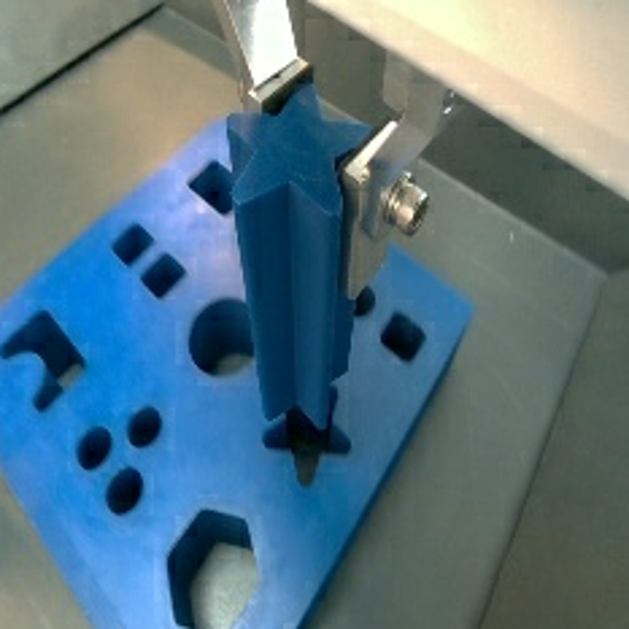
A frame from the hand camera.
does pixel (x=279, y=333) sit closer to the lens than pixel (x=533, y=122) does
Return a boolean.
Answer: False
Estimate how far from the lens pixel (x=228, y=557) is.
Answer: Somewhere near 23.7 cm.
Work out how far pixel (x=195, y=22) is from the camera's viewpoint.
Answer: Somewhere near 51.2 cm.
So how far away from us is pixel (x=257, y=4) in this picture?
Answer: Depth: 12.0 cm.
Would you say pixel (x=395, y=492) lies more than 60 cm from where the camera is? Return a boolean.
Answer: False
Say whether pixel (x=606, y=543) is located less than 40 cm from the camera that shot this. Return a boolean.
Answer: True
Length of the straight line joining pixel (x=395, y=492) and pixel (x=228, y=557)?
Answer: About 10.5 cm.
